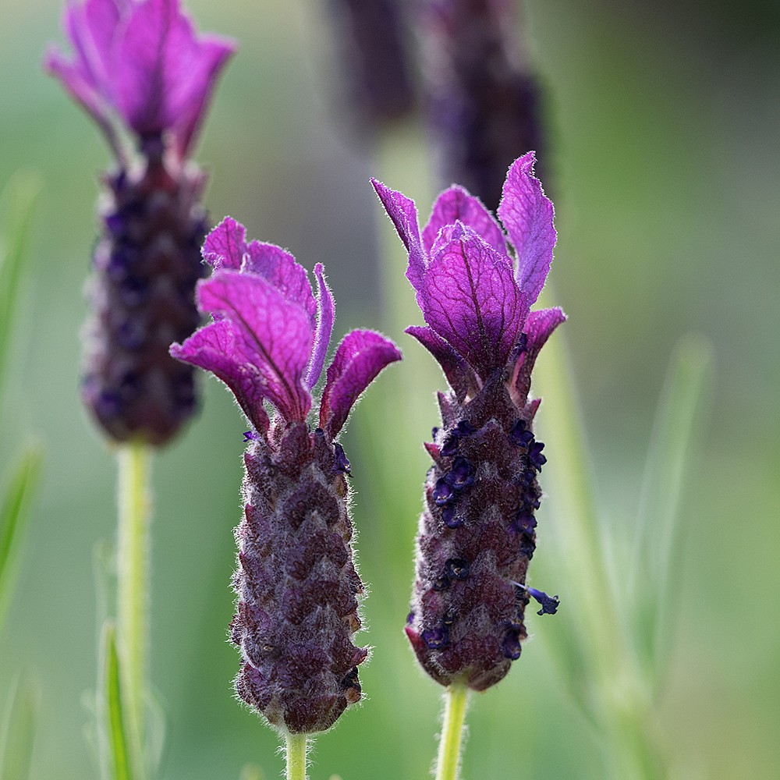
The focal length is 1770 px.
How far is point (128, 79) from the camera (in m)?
0.171
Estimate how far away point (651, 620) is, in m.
0.203
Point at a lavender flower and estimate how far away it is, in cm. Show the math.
Pixel: (479, 421)
Opposite edges: (471, 686), (518, 160)
Size in the image = sqrt((518 - 471)^2 + (686 - 160)^2) = 528 px
True size ≈ 4.0 cm
Depth = focal length * true size / size in the image = 1770 * 4.0 / 528 = 13.4 cm
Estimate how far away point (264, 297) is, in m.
0.124
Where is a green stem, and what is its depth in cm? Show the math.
Pixel: (133, 582)
Opposite edges: (133, 441), (138, 750)
Size in the image = sqrt((138 - 133)^2 + (750 - 441)^2) = 309 px
True size ≈ 2.9 cm
Depth = focal length * true size / size in the image = 1770 * 2.9 / 309 = 16.6 cm
